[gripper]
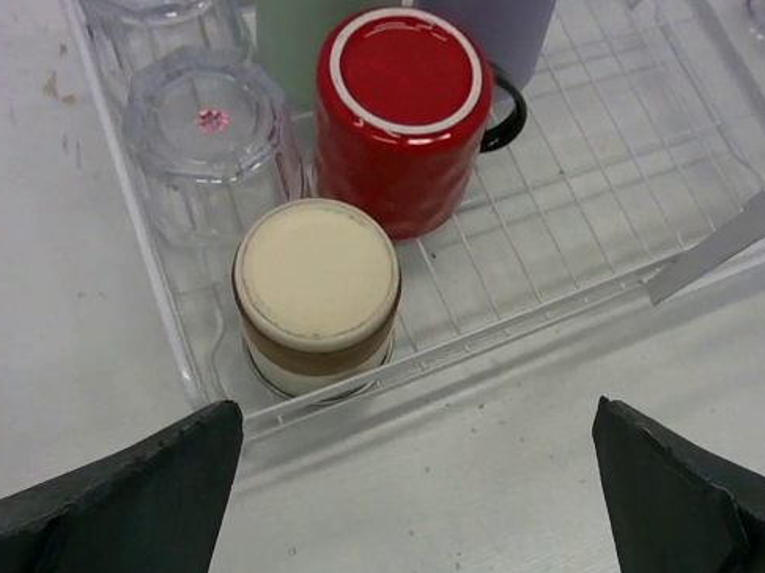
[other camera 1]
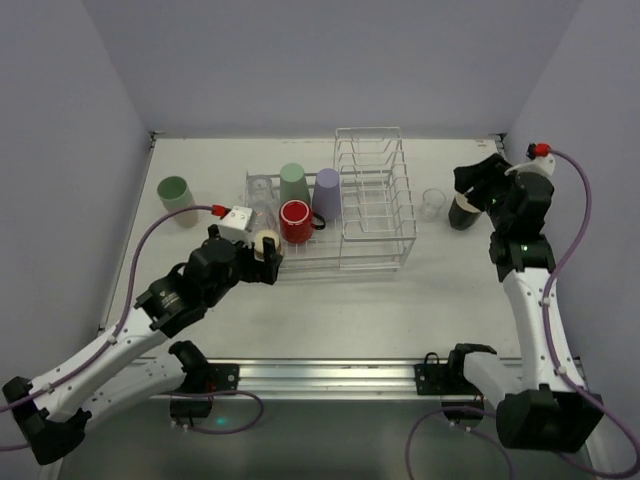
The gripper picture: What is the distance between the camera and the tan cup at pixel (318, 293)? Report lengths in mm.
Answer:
240 millimeters
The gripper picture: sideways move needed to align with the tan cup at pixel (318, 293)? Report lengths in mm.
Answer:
Left 41 millimeters
